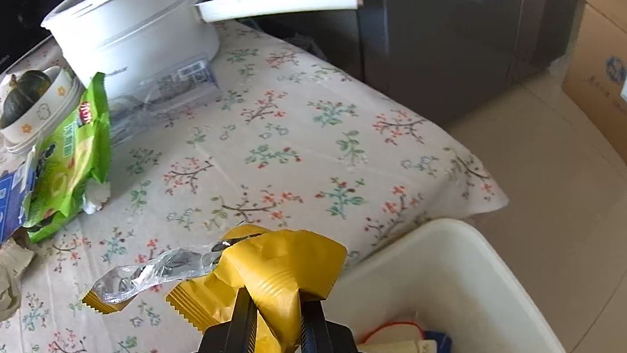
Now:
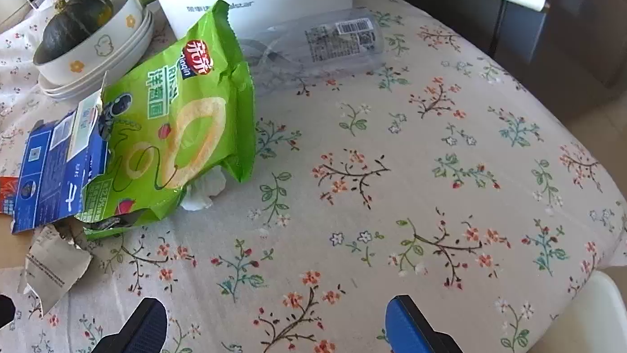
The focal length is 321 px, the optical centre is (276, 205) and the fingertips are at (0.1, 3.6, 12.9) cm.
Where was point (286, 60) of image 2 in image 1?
[160, 104]
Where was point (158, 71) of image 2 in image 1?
[70, 125]
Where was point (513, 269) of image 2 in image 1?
[303, 218]
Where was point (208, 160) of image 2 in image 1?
[82, 174]
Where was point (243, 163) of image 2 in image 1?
[102, 173]
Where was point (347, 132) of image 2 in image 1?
[190, 146]
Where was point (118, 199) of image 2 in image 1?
[45, 210]
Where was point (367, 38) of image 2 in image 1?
[200, 75]
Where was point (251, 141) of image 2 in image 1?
[106, 159]
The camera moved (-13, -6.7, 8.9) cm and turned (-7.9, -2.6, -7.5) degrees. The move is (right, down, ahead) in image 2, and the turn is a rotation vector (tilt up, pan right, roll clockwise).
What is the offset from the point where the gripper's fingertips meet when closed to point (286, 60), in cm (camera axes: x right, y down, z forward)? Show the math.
Match in image 1: (160, 104)
Lens distortion: too large to triangulate
Depth ≈ 25.8 cm
Right of the camera ≈ 0.9 cm
Down from the camera ≈ -12.6 cm
Offset = (right, down, depth) - fingertips = (0.9, -12.6, 25.8) - (0.1, 3.6, 12.9) = (0.8, -16.2, 12.9) cm
If I closed now, would that point be between the fingertips? no
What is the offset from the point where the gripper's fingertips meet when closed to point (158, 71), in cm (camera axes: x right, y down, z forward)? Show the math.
Match in image 1: (70, 125)
Lens distortion: too large to triangulate
Depth ≈ 23.4 cm
Right of the camera ≈ -9.7 cm
Down from the camera ≈ -11.0 cm
Offset = (right, down, depth) - fingertips = (-9.7, -11.0, 23.4) - (0.1, 3.6, 12.9) = (-9.8, -14.6, 10.5) cm
If I closed now, would that point be between the fingertips? no
